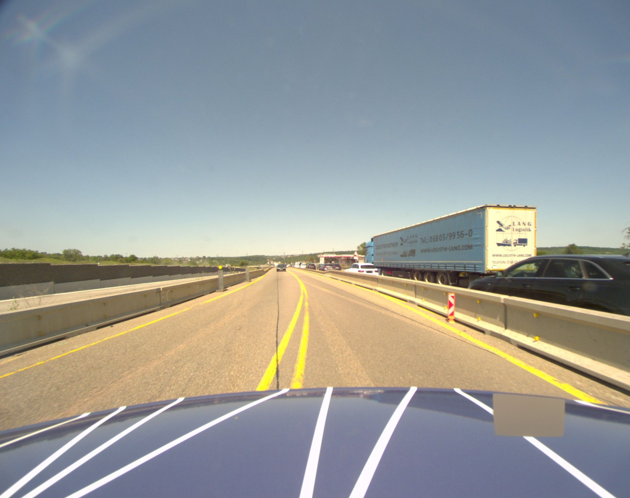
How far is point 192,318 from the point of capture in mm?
8054

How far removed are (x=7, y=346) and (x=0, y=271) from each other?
1793 inches

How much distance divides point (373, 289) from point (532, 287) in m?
7.99

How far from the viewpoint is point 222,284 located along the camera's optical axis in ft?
48.0

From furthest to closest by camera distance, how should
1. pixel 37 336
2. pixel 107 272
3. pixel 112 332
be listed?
pixel 107 272 > pixel 112 332 > pixel 37 336

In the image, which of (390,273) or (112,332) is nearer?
(112,332)

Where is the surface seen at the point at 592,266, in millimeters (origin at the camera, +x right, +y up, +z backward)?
(4774, -302, -3948)

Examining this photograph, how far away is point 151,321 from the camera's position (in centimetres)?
787

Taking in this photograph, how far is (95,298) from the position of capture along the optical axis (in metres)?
27.5

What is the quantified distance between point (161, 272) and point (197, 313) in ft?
262

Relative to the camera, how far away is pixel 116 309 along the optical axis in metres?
7.33

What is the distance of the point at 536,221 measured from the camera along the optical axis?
10.0 metres

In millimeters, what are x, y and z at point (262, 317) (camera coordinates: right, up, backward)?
(-1584, -2102, -7601)

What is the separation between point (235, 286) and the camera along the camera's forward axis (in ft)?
60.4

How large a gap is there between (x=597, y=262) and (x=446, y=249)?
30.6 feet

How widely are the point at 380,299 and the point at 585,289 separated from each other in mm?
6649

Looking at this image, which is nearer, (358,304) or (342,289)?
(358,304)

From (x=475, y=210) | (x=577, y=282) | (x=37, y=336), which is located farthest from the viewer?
(x=475, y=210)

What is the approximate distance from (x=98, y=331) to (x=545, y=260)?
15680mm

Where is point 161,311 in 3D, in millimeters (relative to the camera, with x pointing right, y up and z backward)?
(-5395, -2247, -9058)

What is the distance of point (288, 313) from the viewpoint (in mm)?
7971

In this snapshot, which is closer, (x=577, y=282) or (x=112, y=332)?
(x=577, y=282)

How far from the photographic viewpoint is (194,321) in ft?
24.6
